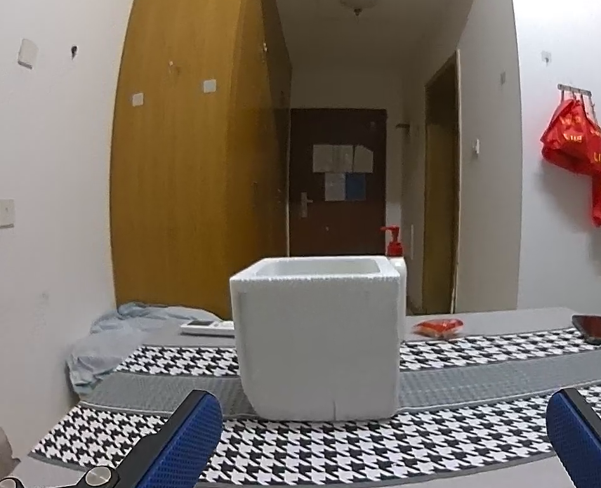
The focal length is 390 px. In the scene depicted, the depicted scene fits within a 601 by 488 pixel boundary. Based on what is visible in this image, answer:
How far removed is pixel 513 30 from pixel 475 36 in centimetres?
52.5

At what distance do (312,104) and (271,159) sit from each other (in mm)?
1452

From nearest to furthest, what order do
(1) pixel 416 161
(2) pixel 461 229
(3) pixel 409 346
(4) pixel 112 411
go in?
(4) pixel 112 411 → (3) pixel 409 346 → (2) pixel 461 229 → (1) pixel 416 161

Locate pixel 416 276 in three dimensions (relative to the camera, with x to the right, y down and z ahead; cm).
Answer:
(102.2, 28.9, 333.8)

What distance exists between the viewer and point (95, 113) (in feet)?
4.955

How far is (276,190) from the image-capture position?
334.4 cm

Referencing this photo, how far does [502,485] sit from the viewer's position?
0.826 ft

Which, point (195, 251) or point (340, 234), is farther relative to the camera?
point (340, 234)

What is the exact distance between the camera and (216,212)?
1.686m

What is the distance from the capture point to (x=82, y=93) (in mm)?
1385

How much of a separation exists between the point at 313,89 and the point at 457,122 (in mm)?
2213

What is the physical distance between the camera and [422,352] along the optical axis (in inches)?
23.34

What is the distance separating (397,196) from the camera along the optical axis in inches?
163.15

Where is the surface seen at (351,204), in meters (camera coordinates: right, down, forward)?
(0.541, -0.432, 4.189)

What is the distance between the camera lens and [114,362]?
1.249 m

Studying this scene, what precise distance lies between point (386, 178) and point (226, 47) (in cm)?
284.0

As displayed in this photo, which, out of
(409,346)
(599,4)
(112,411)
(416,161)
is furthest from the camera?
(416,161)

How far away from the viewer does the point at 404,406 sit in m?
0.421

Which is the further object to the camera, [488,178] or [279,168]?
[279,168]

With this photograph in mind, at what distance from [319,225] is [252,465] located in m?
3.933

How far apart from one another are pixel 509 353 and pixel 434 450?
311 mm

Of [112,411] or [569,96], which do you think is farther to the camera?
[569,96]

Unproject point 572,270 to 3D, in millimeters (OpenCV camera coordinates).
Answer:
(1238, 102, 1482)
